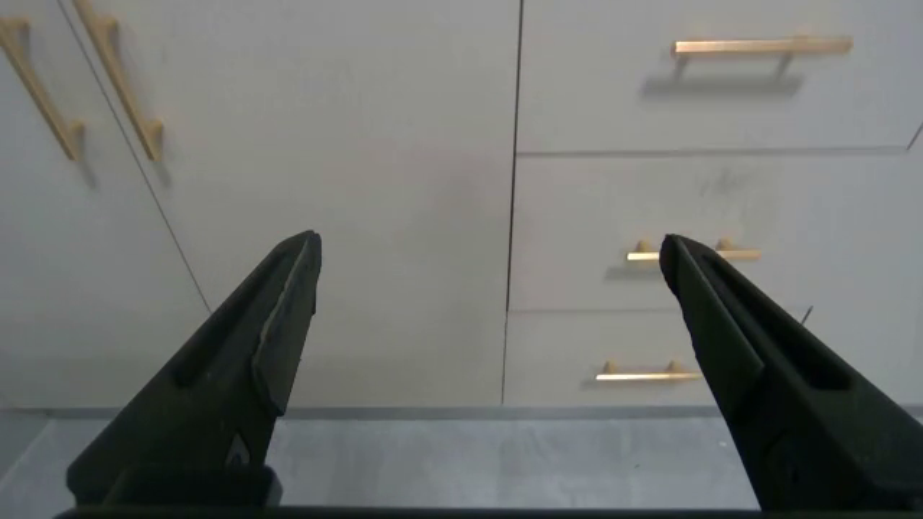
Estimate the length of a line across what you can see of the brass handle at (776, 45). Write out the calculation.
True size: about 13.9 cm
Edges: (672, 48), (851, 44)
Size in the image = sqrt((851 - 672)^2 + (48 - 44)^2) = 179 px
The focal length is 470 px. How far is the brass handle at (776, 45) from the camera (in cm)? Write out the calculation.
Depth = focal length * true size / size in the image = 470 * 13.9 / 179 = 36.5 cm
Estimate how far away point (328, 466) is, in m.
0.763
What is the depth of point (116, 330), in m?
0.605
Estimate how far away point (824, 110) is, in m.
0.420
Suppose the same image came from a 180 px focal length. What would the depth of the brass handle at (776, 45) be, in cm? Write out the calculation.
Depth = focal length * true size / size in the image = 180 * 13.9 / 179 = 14.0 cm
